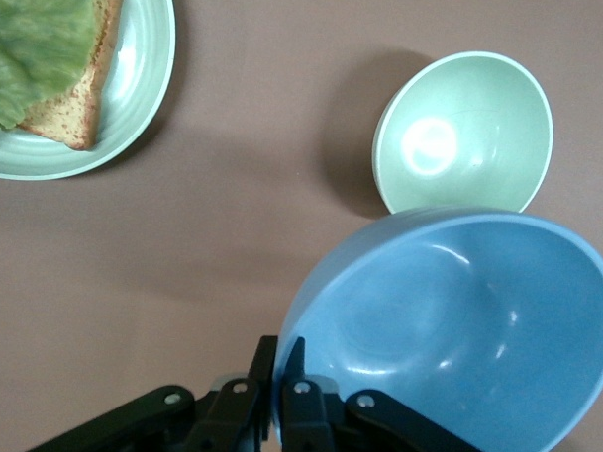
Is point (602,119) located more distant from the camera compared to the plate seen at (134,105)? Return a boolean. true
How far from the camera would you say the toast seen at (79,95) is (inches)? around 9.7 in
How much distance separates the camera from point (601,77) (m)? around 0.328 m
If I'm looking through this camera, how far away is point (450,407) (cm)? around 18.0 cm
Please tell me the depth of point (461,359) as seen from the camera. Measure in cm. around 18.5 cm
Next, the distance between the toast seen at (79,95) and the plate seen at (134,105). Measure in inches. around 1.3 in
